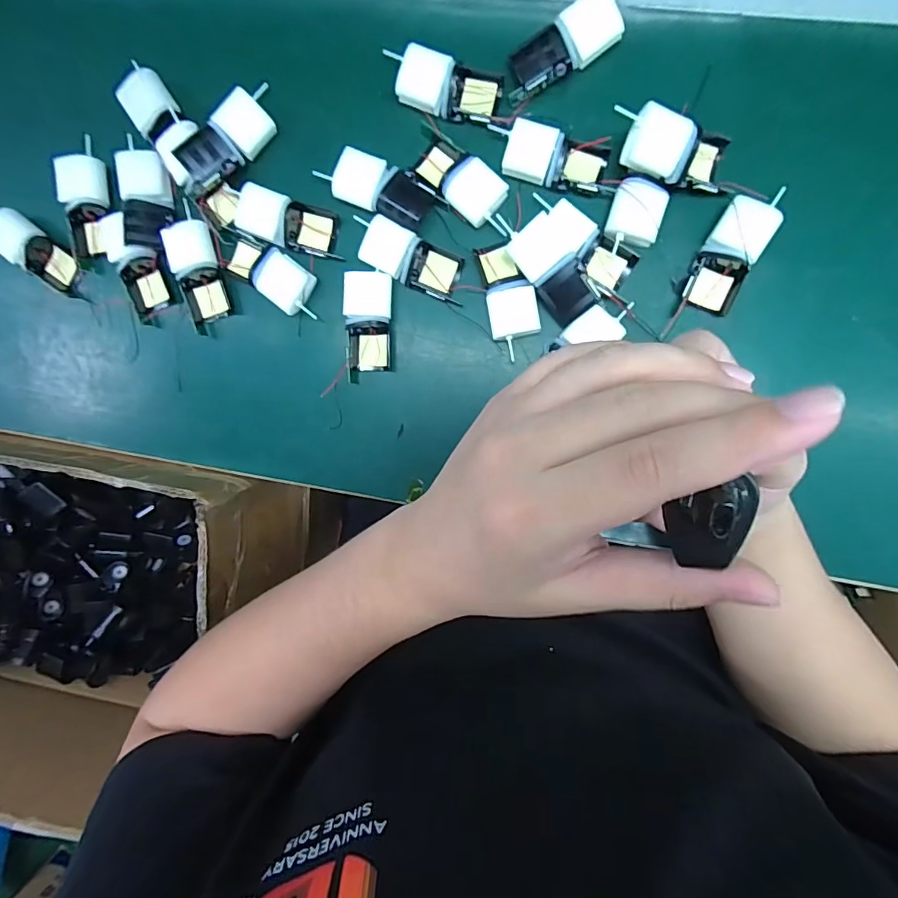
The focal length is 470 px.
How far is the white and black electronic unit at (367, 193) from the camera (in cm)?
36.8
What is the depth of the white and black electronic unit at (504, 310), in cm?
36.6
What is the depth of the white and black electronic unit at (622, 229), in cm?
34.8
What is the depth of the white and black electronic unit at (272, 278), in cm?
38.2
